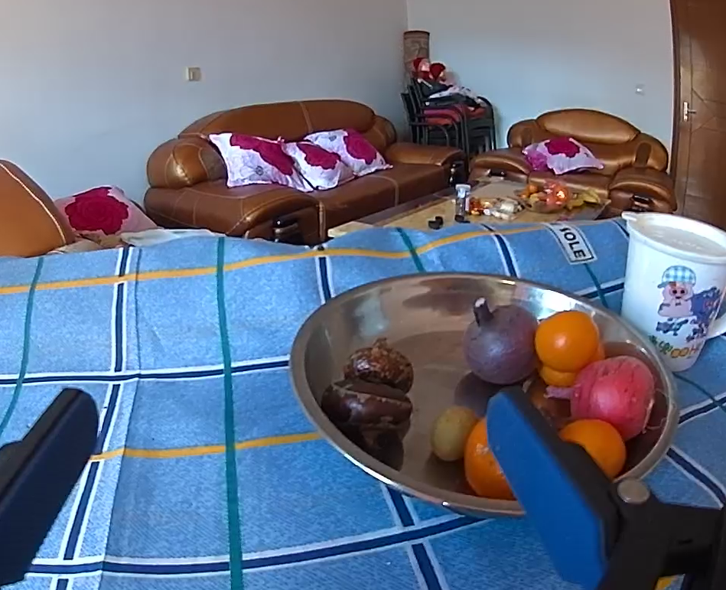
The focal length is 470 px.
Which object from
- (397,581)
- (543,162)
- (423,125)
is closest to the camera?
(397,581)

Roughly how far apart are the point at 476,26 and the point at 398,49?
815 millimetres

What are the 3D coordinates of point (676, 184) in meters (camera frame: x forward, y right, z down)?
(3.370, 2.810, -0.877)

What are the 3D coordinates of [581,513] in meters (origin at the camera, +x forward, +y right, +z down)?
(0.071, 0.040, 0.039)

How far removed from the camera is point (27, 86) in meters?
1.73

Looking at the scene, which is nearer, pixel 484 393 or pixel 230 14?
pixel 484 393

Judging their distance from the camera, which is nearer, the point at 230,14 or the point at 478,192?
the point at 478,192

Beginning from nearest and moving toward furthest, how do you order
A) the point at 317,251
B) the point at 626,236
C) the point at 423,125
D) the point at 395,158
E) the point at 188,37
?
the point at 317,251, the point at 626,236, the point at 188,37, the point at 395,158, the point at 423,125

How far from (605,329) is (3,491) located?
340 millimetres

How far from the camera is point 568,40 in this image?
133.61 inches

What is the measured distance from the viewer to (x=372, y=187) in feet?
8.69

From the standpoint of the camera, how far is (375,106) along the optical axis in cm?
395.0

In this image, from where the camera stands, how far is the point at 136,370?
0.971 ft

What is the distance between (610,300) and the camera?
1.223 feet

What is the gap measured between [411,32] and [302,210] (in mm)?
3038

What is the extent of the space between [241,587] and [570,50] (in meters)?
4.37

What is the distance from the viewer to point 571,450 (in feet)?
0.28

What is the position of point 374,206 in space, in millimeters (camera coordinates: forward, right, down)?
(2613, 69, -492)

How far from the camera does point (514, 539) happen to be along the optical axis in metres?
0.19

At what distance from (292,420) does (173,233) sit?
4.832 ft

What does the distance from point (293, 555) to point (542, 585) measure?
0.356 feet

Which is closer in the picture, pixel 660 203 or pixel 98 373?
pixel 98 373

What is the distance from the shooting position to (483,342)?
0.28 meters
